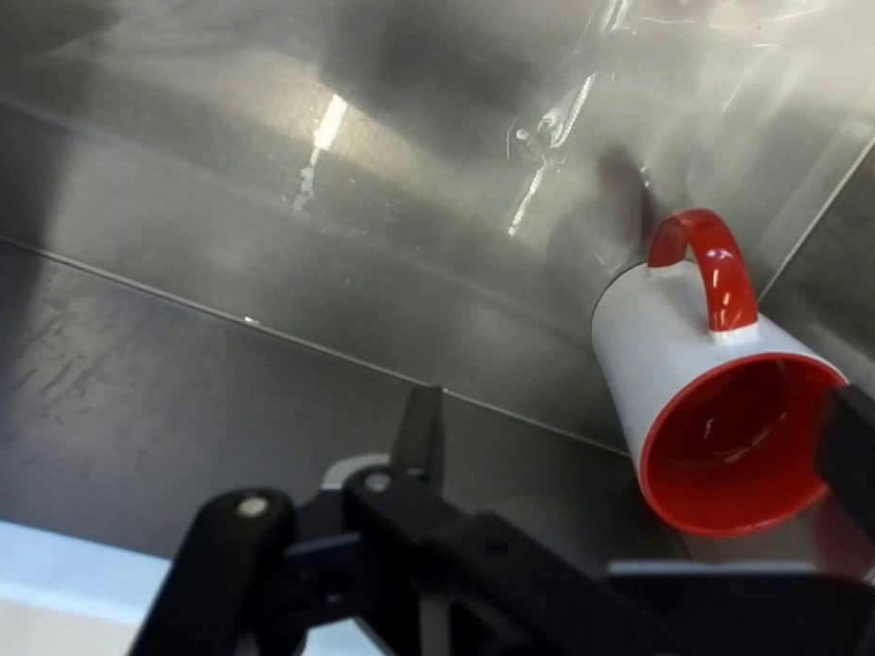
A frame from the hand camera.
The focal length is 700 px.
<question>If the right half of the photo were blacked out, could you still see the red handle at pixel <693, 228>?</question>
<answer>no</answer>
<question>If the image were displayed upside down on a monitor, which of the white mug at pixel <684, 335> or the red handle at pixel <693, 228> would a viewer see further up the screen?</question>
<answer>the white mug</answer>
